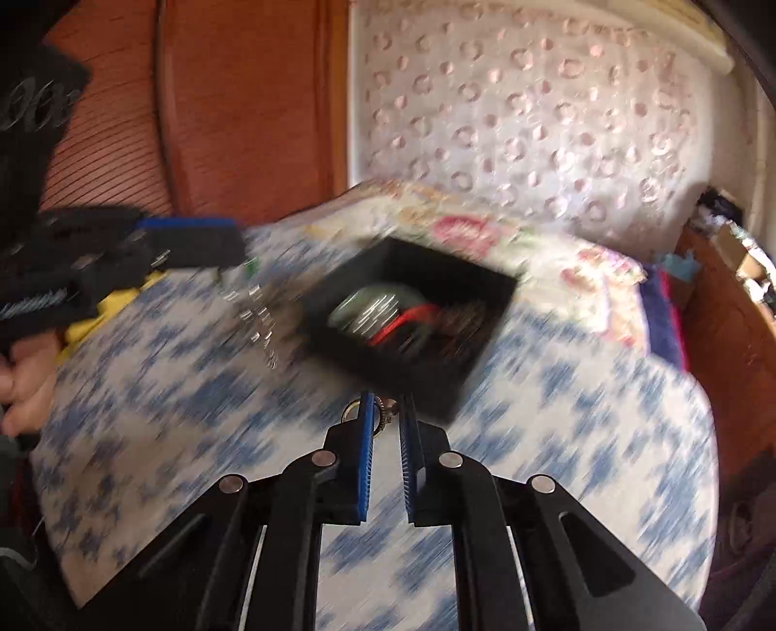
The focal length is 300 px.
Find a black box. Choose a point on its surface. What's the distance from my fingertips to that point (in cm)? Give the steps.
Where the fingertips would meet: at (389, 410), depth ≈ 12.9 cm
Black box: at (445, 279), depth ≈ 26.5 cm
Forward = object depth - fingertip depth = 26.5 - 12.9 = 13.6 cm
Right of the fingertips ≈ 5.3 cm
Down from the fingertips ≈ -8.0 cm
Total distance = √(forward² + right² + down²) = √(13.6² + 5.3² + (-8.0)²) = 16.6 cm
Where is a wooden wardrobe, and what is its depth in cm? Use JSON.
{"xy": [211, 106], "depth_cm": 60.8}
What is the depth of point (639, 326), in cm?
68.6
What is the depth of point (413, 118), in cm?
168.8
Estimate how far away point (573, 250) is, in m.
0.995
